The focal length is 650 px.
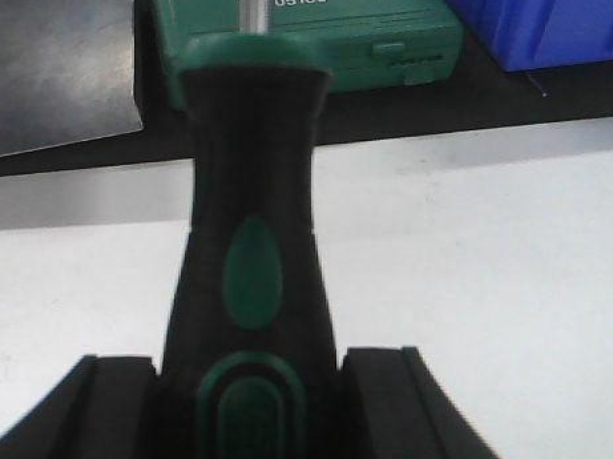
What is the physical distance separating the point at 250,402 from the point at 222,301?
0.015 m

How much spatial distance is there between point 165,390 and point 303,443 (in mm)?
21

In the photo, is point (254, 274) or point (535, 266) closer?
point (254, 274)

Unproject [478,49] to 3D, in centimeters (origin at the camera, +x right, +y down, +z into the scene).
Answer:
(21.6, -22.8, 85.9)

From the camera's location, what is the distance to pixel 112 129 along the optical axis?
63.7 centimetres

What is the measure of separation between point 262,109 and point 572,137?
77.9 cm

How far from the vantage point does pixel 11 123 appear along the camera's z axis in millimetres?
668

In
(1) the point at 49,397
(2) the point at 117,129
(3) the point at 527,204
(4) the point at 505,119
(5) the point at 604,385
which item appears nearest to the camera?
(1) the point at 49,397

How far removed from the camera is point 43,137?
64.3cm

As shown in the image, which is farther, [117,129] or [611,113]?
[611,113]

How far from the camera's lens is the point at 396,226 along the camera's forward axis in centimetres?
68.9

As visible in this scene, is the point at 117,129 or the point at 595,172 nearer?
the point at 117,129

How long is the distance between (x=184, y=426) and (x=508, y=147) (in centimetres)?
74.9

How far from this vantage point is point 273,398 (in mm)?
94

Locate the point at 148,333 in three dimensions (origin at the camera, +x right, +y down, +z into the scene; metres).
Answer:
(-0.142, 0.093, 0.580)

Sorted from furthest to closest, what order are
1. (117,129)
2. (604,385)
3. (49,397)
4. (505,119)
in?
1. (505,119)
2. (117,129)
3. (604,385)
4. (49,397)

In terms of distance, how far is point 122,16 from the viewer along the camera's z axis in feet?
2.665

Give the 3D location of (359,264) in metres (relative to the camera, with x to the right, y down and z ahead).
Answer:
(0.052, 0.034, 0.651)

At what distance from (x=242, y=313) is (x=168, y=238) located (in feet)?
1.902

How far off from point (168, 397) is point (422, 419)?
0.117 feet

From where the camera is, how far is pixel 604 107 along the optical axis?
834 millimetres

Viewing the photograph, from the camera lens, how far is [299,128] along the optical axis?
102 millimetres

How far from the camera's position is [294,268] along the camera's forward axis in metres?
0.100
